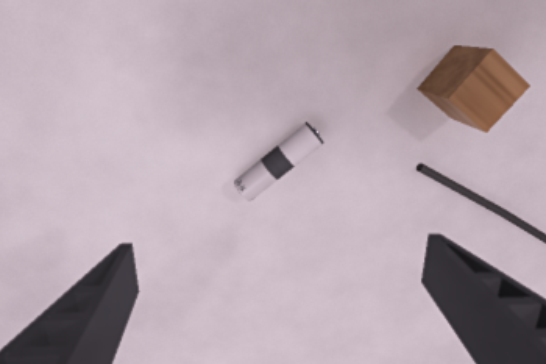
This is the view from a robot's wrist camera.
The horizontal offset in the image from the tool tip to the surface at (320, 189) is 32mm right.
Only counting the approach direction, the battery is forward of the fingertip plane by 76mm.
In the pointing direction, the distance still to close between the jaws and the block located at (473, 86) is 67mm.
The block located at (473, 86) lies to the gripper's right.
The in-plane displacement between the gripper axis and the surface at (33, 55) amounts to 110mm left and 57mm up.
